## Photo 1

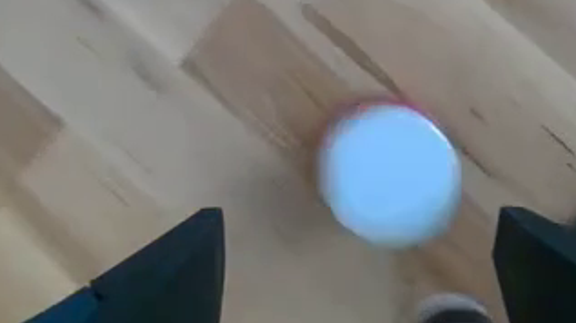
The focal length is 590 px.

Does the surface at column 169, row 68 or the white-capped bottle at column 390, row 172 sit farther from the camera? the surface at column 169, row 68
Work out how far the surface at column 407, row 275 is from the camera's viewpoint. 0.220 meters
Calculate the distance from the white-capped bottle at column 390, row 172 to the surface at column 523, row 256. 0.033 meters
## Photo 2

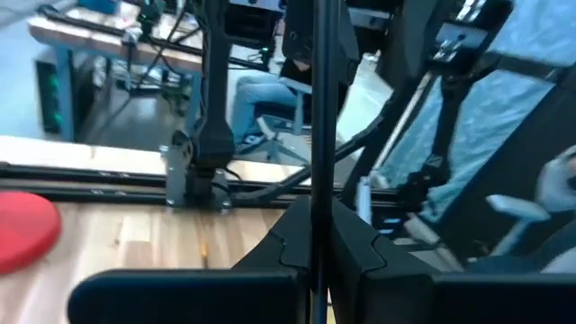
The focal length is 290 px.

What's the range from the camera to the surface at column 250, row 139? 2.328 meters
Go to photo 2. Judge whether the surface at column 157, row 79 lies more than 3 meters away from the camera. no
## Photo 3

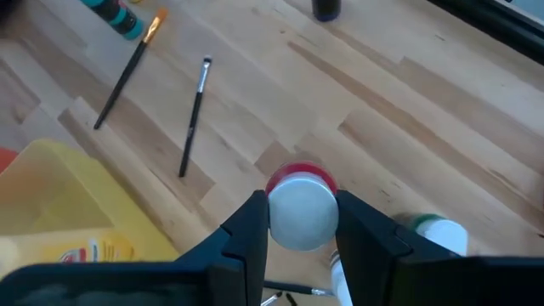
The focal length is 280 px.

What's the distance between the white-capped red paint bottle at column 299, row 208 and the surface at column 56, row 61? 0.467 meters
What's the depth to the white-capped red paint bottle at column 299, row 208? 0.098 meters
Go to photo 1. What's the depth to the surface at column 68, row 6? 0.225 meters
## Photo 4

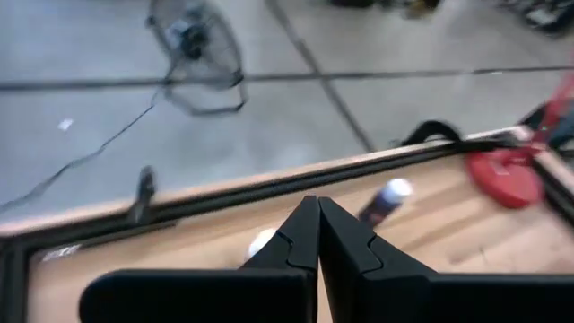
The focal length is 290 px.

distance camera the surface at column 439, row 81 2.694 meters
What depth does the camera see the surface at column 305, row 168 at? 0.463 meters
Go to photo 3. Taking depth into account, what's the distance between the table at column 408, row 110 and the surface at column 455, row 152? 0.064 meters
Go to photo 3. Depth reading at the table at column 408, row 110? 0.300 meters
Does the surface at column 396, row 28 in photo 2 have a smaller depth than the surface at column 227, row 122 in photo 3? yes
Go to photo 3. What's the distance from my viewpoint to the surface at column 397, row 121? 0.300 meters
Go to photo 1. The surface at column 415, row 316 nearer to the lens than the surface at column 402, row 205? no
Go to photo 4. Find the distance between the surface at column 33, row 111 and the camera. 1.377 meters
